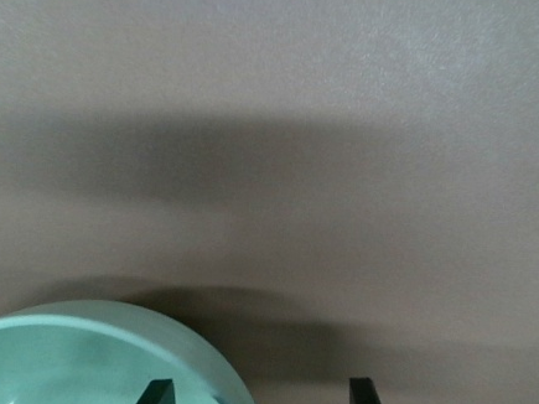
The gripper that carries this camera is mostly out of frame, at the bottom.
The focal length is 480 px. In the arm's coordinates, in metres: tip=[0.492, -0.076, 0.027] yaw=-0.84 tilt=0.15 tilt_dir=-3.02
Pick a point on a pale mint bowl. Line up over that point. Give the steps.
Pale mint bowl: at (34, 379)
Where the gripper would land: (274, 346)
Gap right in the picture ≈ -0.104 m
Gap up in the picture ≈ -0.014 m
Picture right, in the arm's axes = (cos(yaw), sin(yaw)) = (cos(-0.84), sin(-0.84)) = (0.667, -0.745)
Picture up, in the arm's axes = (-sin(yaw), cos(yaw)) = (0.745, 0.667)
Move = gap right · picture right + gap up · picture up = -0.104 · (0.667, -0.745) + (-0.014) · (0.745, 0.667) = (-0.080, 0.068) m
New position = tip + move = (0.492, -0.076) + (-0.080, 0.068) = (0.412, -0.008) m
Length of the move = √((-0.080)² + 0.068²) = 0.105 m
Already lined up (within 0.02 m)? 0.105 ≥ 0.02, so no
